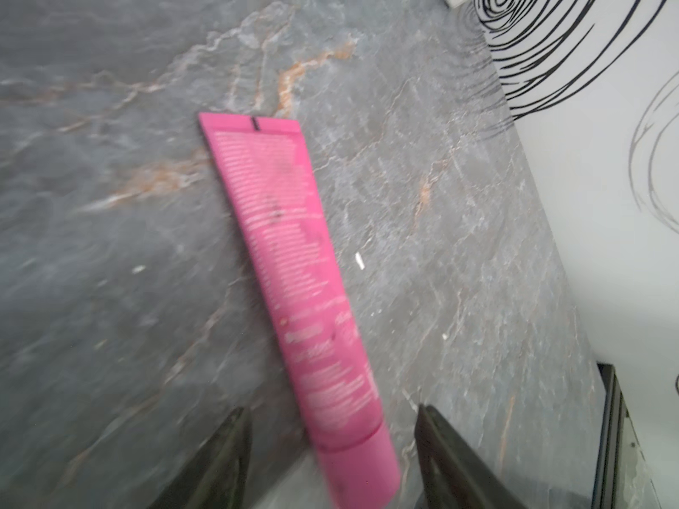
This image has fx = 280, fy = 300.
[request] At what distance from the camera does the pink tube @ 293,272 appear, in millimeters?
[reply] It's 108 mm away.
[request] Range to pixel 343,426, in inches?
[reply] Roughly 4.1 in from the viewpoint.
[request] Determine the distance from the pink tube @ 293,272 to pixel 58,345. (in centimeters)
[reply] Around 7.0 cm, point to point.
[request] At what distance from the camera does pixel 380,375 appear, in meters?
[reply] Looks like 0.146 m.
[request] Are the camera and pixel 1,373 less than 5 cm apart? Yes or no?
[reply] no
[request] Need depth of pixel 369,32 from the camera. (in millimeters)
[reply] 199 mm.
